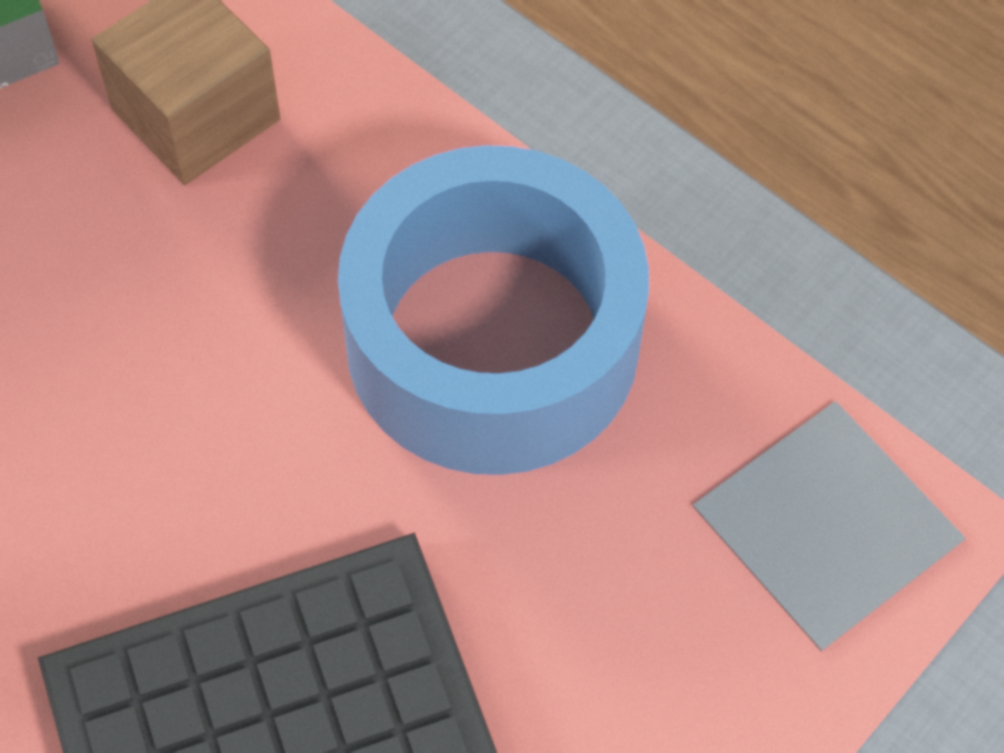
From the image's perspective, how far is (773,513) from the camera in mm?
668

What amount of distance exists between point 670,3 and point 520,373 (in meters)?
1.246

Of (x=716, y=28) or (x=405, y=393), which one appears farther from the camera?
(x=716, y=28)

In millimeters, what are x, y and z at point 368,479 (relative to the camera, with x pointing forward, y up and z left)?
(674, -36, 47)

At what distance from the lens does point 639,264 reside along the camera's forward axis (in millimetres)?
660

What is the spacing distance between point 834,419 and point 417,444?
148 mm

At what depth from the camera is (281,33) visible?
2.504 feet

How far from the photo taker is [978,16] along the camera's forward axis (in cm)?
182.3

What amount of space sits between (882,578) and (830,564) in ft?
0.059

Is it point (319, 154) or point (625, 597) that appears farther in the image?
point (319, 154)

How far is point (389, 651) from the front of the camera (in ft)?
2.059

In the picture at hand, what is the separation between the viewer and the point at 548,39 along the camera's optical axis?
2.507 ft

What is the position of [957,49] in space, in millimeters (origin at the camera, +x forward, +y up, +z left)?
(1805, 305, -424)

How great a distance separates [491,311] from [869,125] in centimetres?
112.9

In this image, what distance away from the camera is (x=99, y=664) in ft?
2.049

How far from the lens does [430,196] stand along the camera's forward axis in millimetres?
672

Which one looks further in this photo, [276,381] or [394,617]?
[276,381]
